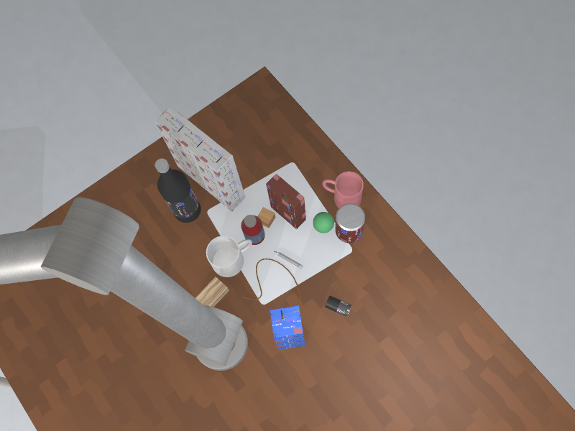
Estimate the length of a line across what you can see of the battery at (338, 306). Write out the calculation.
Real span: about 6.1 cm
Edges: (327, 301), (349, 311)
Apparent span = sqrt((349 - 327)^2 + (311 - 301)^2) = 24 px
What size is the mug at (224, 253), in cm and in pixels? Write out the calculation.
Real span: about 10.2 cm
Edges: (207, 246), (243, 261)
Apparent span = sqrt((243 - 207)^2 + (261 - 246)^2) = 39 px
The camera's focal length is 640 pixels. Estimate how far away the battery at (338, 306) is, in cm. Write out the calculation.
Distance = focal length * real span / apparent span = 640 * 6.1 / 24 = 162.7 cm
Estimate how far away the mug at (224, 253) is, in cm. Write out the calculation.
Distance = focal length * real span / apparent span = 640 * 10.2 / 39 = 167.4 cm
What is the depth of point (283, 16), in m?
2.971
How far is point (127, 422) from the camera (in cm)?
158.0
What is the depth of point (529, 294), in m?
2.472
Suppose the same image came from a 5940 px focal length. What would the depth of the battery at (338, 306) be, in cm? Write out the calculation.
Distance = focal length * real span / apparent span = 5940 * 6.1 / 24 = 1509.8 cm
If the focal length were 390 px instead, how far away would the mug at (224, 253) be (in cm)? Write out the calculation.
Distance = focal length * real span / apparent span = 390 * 10.2 / 39 = 102.0 cm
